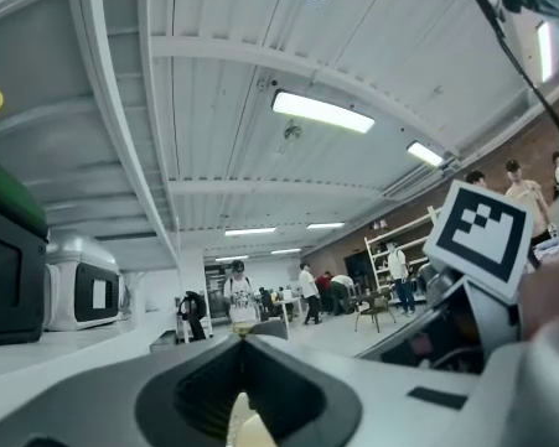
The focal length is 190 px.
The 3D distance between the spot at 255,250 and the spot at 398,321 comes to 3.62 metres.
The estimated distance from the spot at 346,91 to the spot at 252,196 is 2.30 metres.
Of the spot at 255,250 and the spot at 133,130, the more distant from the viewpoint is the spot at 255,250.
The camera depth at the spot at 346,91 is 1.65 metres.
